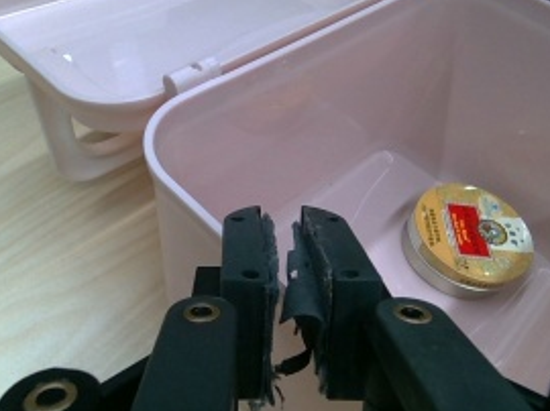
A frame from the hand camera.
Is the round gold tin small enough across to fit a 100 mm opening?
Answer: Yes.
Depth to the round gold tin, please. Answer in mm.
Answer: 248
